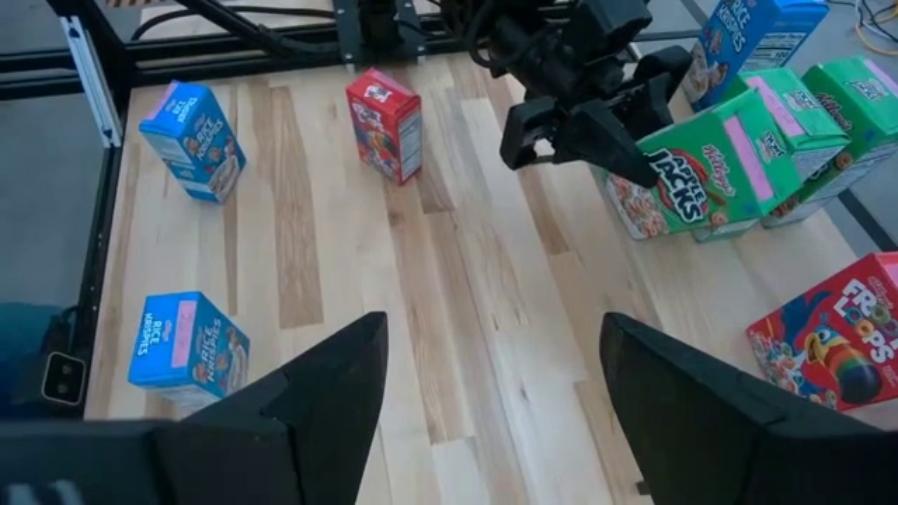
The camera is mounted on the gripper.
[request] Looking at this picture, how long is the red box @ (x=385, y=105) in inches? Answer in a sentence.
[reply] Physically, the red box @ (x=385, y=105) is about 5.3 in in length.
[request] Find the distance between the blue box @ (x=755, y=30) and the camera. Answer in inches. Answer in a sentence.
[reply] The camera is separated from the blue box @ (x=755, y=30) by 14.9 in.
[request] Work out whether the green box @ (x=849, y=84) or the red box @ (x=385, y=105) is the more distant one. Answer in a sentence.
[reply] Between the green box @ (x=849, y=84) and the red box @ (x=385, y=105), the object deeper in the scene is the red box.
